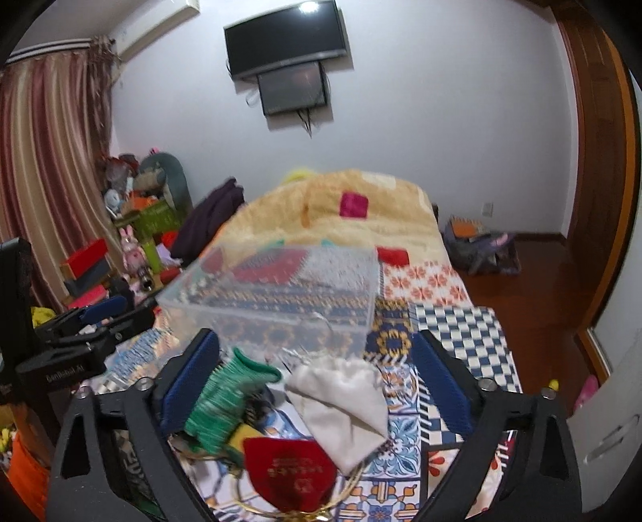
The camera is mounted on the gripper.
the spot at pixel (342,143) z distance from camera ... 138 cm.
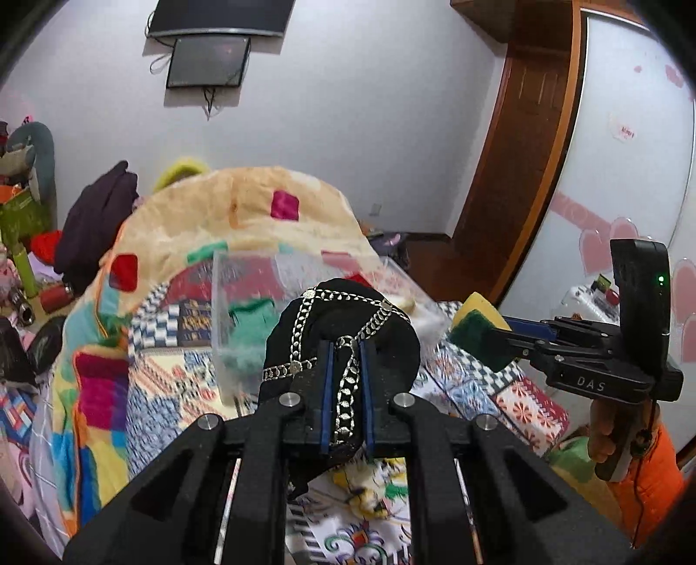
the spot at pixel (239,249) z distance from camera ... 52 cm.
